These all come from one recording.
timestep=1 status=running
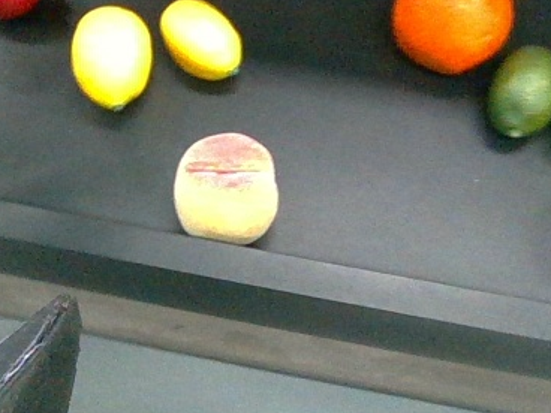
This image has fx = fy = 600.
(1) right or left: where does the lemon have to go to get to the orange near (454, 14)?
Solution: right
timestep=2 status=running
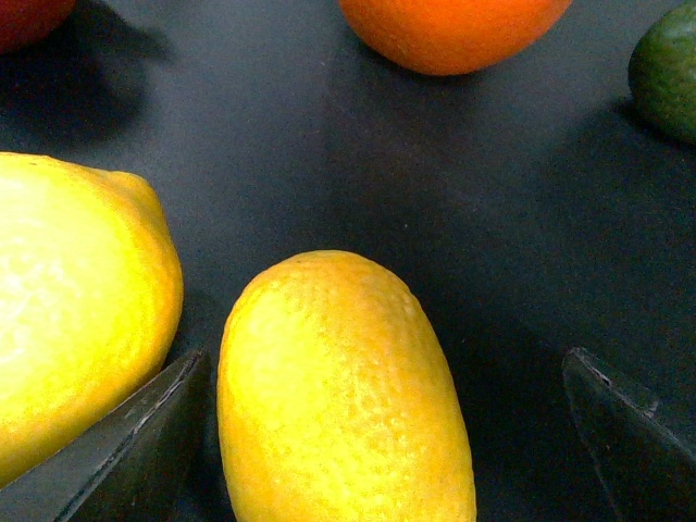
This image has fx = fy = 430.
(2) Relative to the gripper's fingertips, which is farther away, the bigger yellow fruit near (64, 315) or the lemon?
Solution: the bigger yellow fruit
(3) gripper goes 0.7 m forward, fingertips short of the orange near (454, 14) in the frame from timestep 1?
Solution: no
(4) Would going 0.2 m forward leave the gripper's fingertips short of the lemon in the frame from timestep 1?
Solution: yes
